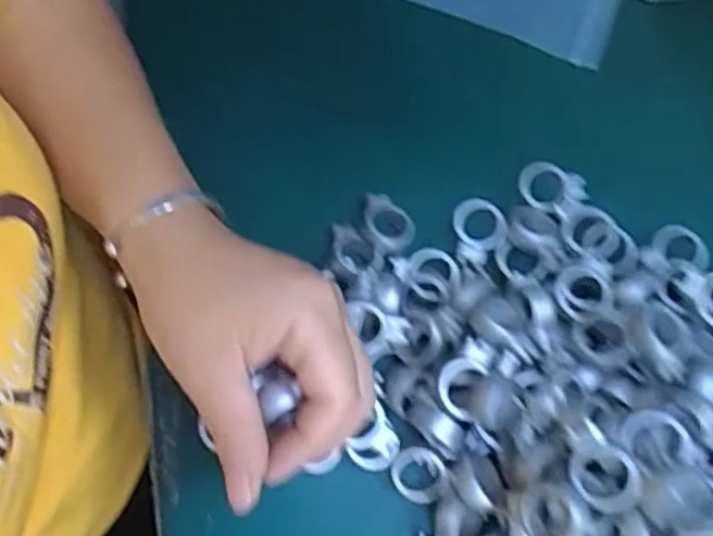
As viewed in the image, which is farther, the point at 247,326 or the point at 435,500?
the point at 435,500

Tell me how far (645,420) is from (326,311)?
144mm

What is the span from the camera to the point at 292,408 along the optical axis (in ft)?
0.91

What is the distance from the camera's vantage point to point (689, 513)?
290 mm

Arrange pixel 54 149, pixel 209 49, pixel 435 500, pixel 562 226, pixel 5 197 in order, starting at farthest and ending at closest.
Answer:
pixel 209 49
pixel 562 226
pixel 435 500
pixel 54 149
pixel 5 197

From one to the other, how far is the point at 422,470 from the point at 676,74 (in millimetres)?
258

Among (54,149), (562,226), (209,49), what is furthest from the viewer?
(209,49)

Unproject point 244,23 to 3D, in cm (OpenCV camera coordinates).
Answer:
(-8.4, -18.2, 55.2)

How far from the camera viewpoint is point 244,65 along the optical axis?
1.875 feet

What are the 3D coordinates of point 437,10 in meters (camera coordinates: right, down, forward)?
(0.046, -0.147, 0.429)

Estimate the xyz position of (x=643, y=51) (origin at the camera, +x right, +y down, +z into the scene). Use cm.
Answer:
(15.9, -12.0, 41.8)

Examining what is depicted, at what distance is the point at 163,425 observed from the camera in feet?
1.17

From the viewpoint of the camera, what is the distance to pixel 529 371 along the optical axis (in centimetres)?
34.0

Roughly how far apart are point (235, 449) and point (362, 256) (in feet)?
0.48

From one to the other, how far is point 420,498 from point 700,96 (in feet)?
0.88

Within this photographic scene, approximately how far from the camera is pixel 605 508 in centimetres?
29.6

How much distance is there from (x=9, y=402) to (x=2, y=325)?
3.0 cm

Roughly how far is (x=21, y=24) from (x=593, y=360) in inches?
11.17

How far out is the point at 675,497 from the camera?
29.0cm

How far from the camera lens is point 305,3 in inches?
20.08

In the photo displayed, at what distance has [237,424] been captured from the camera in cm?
26.5

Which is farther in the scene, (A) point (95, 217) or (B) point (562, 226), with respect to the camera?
(B) point (562, 226)

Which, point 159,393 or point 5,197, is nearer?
point 5,197
